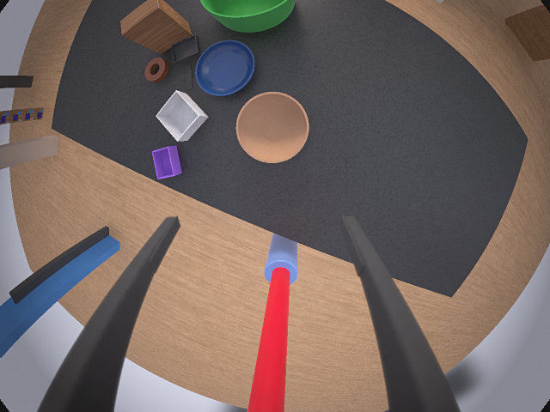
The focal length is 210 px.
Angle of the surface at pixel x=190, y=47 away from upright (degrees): 90
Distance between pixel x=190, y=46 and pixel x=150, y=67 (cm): 11.5
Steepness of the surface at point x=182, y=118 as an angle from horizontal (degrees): 0
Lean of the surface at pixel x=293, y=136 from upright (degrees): 57
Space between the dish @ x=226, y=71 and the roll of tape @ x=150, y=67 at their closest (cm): 9.7
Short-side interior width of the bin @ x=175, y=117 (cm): 7.4
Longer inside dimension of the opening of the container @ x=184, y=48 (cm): 6.6
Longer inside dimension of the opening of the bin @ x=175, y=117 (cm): 8.5
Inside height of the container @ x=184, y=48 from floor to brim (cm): 1.6
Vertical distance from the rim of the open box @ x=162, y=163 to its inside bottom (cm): 3.4
